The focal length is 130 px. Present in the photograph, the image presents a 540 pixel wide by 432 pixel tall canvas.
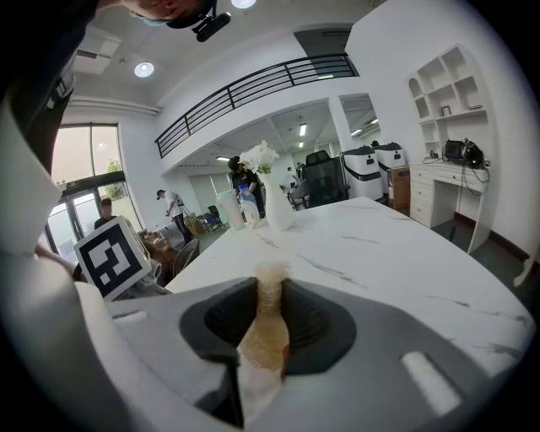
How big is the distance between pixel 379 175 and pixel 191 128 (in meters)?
4.438

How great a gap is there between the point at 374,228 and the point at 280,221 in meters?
0.287

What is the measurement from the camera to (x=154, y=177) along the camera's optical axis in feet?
10.180

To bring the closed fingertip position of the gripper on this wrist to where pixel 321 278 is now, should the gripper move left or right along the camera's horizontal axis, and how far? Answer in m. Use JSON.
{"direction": "right", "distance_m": 0.098}

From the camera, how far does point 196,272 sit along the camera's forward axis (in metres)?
0.329

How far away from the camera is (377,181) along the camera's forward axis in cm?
159.9

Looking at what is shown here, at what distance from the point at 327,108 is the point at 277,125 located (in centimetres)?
153.1

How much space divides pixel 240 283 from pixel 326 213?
46.4 cm

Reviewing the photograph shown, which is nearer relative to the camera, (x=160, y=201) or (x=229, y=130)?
(x=229, y=130)

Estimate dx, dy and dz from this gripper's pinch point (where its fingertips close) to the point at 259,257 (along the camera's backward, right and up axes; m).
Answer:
(-0.221, -0.023, -0.059)

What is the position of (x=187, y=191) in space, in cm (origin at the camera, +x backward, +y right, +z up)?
(-435.3, -319.6, 90.8)

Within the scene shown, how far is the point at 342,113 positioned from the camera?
2031 millimetres

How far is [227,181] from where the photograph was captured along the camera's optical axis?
19.115 ft

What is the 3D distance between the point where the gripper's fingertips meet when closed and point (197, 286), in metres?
0.269

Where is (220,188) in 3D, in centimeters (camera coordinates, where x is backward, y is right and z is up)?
(-552.8, -229.3, 123.3)

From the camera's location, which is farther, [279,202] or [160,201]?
[160,201]

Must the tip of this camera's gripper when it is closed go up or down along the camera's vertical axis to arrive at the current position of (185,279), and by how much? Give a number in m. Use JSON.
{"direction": "down", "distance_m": 0.134}

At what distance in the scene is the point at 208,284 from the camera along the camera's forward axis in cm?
26.5

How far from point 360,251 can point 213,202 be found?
5.936m

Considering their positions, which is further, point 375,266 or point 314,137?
point 314,137

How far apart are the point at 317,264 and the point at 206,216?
4.876 m

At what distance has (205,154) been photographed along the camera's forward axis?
12.812 ft

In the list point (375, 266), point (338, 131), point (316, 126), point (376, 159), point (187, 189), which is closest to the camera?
point (375, 266)

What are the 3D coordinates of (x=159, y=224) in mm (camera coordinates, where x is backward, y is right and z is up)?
(-3180, -3410, -288)

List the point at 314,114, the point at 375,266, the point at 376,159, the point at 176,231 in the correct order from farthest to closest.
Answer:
the point at 176,231 > the point at 314,114 > the point at 376,159 > the point at 375,266

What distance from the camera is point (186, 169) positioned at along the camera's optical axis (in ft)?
14.248

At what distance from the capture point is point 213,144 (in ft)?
11.143
